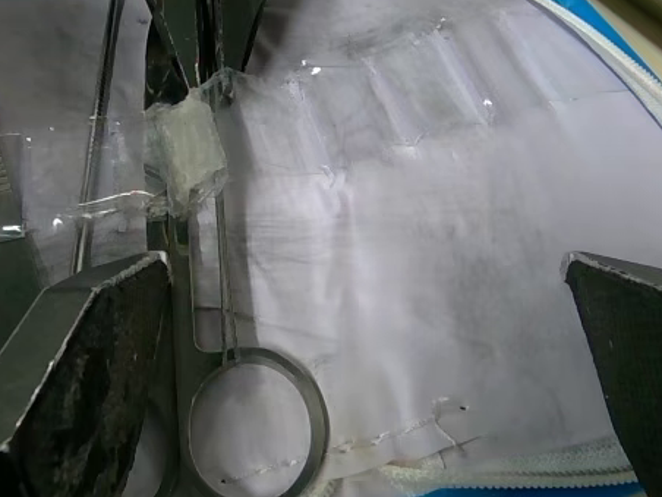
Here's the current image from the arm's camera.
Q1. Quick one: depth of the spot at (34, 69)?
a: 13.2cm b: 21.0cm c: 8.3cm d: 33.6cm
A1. a

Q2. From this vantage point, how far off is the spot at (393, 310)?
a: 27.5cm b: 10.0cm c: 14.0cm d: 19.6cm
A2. b

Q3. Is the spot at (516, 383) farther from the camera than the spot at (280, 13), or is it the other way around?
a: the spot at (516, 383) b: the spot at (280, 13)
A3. b

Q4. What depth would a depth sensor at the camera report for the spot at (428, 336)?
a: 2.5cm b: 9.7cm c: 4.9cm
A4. b

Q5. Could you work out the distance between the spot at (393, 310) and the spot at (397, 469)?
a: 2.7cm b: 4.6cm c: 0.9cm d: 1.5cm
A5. a

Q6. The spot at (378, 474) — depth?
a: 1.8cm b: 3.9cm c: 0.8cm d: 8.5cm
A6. d

